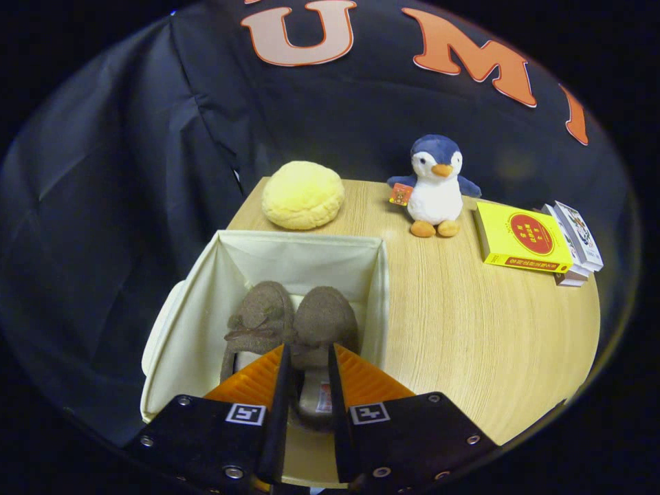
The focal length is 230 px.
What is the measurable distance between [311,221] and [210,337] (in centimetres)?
29.0

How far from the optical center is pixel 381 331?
16.6 centimetres

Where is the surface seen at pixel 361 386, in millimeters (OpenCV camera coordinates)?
(16, 74, 87)

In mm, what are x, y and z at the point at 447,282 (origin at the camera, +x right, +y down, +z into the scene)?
(214, 70, 364)

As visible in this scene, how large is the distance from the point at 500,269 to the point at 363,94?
22.76 inches

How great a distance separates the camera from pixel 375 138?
22.48 inches

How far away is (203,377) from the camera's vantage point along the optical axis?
0.195m

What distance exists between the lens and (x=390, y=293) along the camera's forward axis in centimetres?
35.8

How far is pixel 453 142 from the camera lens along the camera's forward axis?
0.325 m

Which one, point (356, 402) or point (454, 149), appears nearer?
point (356, 402)

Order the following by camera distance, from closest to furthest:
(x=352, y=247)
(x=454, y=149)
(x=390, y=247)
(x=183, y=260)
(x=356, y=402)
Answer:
(x=356, y=402)
(x=352, y=247)
(x=454, y=149)
(x=390, y=247)
(x=183, y=260)

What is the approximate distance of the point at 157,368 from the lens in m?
0.135

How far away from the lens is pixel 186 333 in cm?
18.8

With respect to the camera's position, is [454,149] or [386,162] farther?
[386,162]

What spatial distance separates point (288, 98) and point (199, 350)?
2.376ft

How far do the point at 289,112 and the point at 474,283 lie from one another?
2.313ft

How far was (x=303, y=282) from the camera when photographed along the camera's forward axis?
292mm

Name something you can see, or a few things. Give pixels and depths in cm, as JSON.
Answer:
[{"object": "toy penguin", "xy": [436, 186], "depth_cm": 37.7}, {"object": "yellow plush cushion", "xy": [303, 194], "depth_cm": 38.8}]
